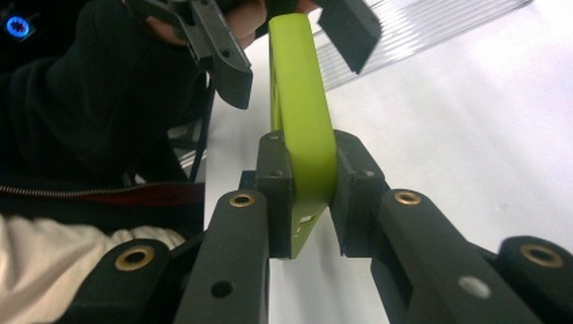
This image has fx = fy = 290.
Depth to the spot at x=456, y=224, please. 20.3 centimeters.
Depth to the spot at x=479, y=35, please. 29.3 centimeters.
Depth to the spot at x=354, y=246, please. 8.3 centimeters.
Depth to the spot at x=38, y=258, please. 27.1 centimeters.
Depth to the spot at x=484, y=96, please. 25.1 centimeters.
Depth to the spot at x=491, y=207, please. 19.9 centimeters.
